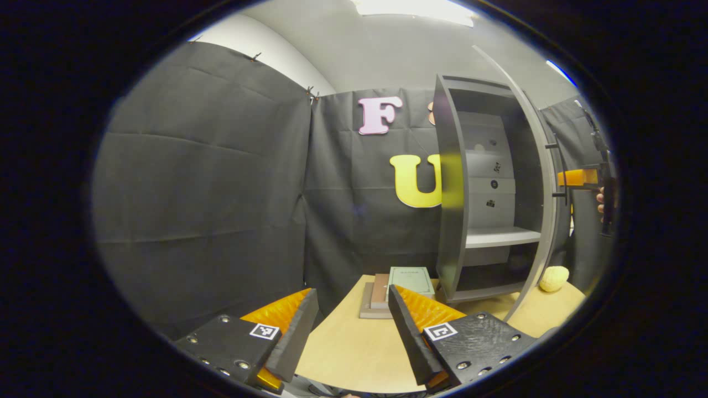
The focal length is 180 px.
Distance of the spot at (x=205, y=218) relative to the cabinet located at (x=486, y=187) in inches? A rough figure will do. ~48 inches.
Range to the spot at (x=205, y=233) in inches? A rough figure will do. ~20 inches.
Can you tell how far the cabinet located at (x=486, y=187) is from the camera in inches? A rough figure will do. ~26 inches.
Could you estimate how far the spot at (x=205, y=218) is from the camera in inches? A rough figure will do. ~20 inches.
In the actual world, the spot at (x=389, y=176) is how far from the spot at (x=205, y=233) in inches? A rough figure will do. ~38 inches.
